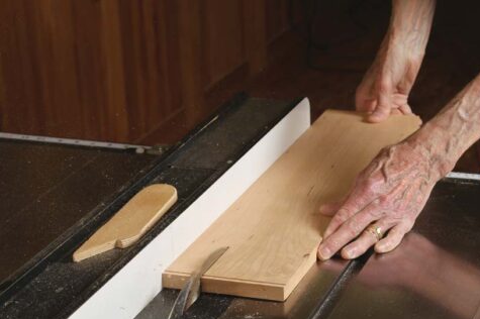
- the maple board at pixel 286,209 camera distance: 7.1 ft.
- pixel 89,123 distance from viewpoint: 6.6 ft.
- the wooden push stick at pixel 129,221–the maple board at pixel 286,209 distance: 0.9 ft.
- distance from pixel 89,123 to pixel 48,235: 0.6 ft.
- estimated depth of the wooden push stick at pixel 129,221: 6.5 ft.
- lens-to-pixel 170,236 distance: 6.6 ft.
